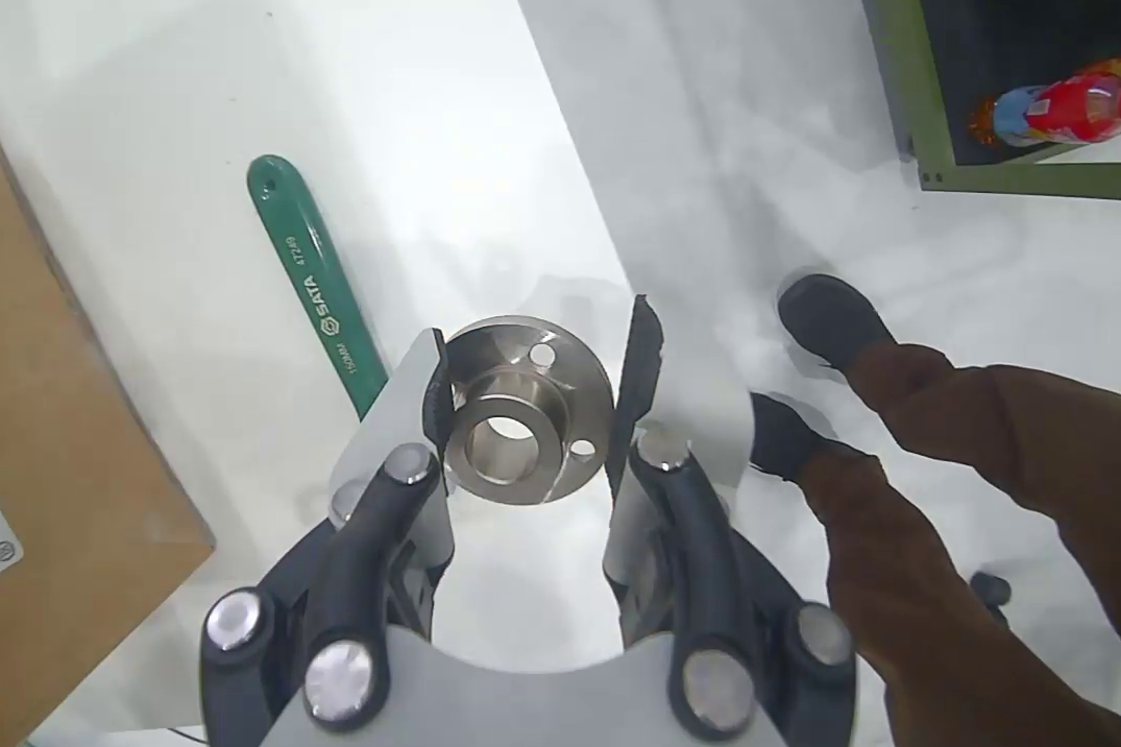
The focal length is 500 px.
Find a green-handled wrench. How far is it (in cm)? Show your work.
Position in the image: (310, 269)
Endpoints: (296, 293), (345, 270)
Size in pixels = √((345 - 296)² + (293 - 270)²) = 54 px
True size ≈ 2.1 cm
Distance from the camera = focal length × true size / size in pixels = 500 × 2.1 / 54 = 19.4 cm
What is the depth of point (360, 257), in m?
0.20
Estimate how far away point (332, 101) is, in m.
0.18
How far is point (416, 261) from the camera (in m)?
0.19
